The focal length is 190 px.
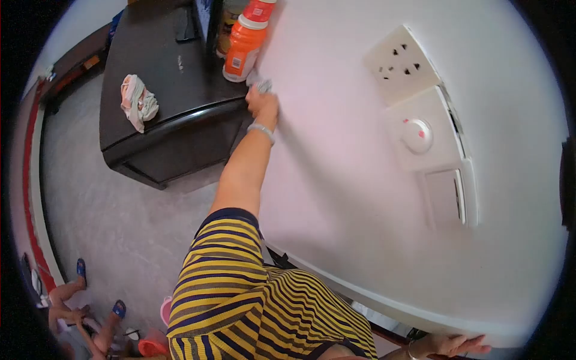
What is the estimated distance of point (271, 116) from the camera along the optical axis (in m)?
0.437

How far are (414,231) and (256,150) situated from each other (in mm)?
307

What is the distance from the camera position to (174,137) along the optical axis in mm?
520

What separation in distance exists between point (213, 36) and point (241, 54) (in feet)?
0.538

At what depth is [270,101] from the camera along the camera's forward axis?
428 mm

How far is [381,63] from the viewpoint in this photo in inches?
7.07

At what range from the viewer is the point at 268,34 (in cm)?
34.9

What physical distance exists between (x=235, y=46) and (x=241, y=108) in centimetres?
21.3

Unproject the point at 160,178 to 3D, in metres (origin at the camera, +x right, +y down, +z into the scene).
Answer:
(-0.598, -0.020, 0.677)

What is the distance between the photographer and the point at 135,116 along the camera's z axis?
12.27 inches

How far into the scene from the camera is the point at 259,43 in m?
0.377

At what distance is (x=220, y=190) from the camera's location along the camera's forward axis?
280 millimetres

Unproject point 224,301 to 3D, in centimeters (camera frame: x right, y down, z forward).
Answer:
(-6.0, 10.4, 13.0)

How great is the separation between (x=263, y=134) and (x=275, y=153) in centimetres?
18.7

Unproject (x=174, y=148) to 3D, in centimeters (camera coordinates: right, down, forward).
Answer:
(-43.9, -12.7, 57.5)

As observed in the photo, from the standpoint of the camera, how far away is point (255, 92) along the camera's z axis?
1.438 ft

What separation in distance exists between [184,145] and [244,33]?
45.1 cm
